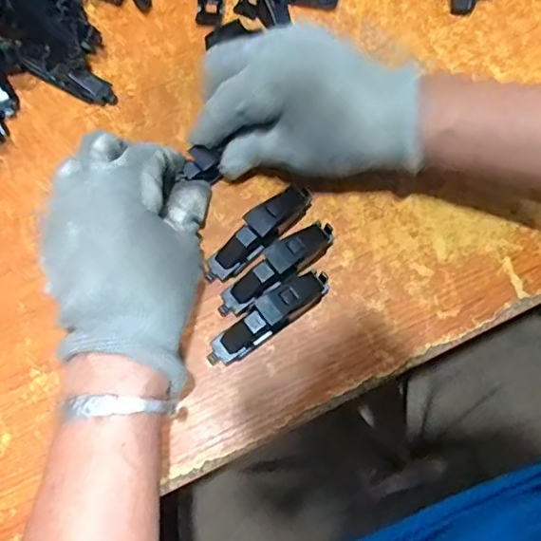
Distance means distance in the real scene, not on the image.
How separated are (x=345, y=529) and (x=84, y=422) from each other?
219mm

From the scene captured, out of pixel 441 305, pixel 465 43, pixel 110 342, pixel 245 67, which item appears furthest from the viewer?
pixel 465 43

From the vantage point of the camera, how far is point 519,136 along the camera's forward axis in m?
0.283

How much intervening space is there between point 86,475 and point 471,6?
1.258 ft

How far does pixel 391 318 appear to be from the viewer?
33.2 cm

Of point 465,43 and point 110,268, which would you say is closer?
point 110,268

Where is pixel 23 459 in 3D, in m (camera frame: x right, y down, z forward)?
(-0.137, 0.105, 0.309)

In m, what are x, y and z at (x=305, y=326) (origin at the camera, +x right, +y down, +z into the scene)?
(0.020, 0.033, 0.330)

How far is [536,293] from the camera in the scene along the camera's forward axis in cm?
33.6

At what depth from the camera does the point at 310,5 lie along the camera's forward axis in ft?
1.314

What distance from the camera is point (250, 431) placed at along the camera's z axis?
0.313 metres

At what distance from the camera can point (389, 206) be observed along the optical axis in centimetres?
35.4

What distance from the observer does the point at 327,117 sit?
0.964 ft

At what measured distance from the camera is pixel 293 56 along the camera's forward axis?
0.285 metres

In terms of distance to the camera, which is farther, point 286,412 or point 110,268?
point 286,412

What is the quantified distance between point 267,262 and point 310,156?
65 millimetres

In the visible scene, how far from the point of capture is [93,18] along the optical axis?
40.3cm

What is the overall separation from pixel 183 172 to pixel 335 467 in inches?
9.47

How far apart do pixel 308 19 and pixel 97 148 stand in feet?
0.636

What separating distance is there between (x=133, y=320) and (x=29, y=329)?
0.094m

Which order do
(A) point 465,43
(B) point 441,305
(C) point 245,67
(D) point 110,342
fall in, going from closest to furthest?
(D) point 110,342 → (C) point 245,67 → (B) point 441,305 → (A) point 465,43

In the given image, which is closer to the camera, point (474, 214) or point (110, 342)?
point (110, 342)

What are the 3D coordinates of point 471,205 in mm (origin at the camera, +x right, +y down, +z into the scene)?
(128, -42, 356)
